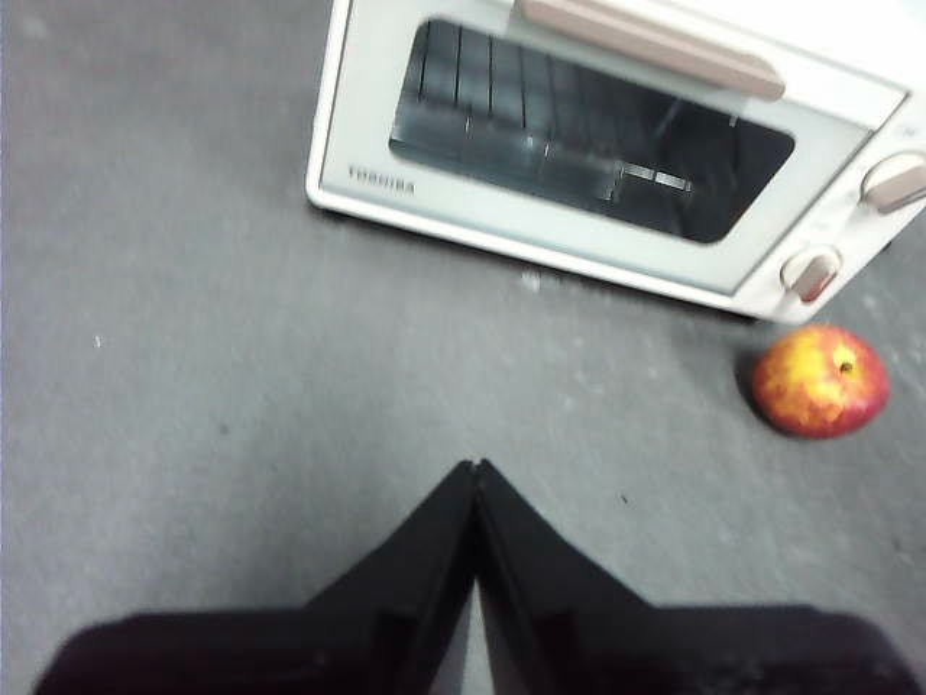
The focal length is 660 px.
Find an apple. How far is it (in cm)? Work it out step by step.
Pixel: (821, 380)
Endpoints: (786, 335), (850, 431)
Apparent span = sqrt((850 - 786)^2 + (431 - 335)^2) = 115 px
Physical span ≈ 7.1 cm
Distance = focal length * physical span / apparent span = 660 * 7.1 / 115 = 40.7 cm
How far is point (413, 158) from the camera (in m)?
0.386
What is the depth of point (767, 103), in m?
0.349
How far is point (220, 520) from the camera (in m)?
0.293
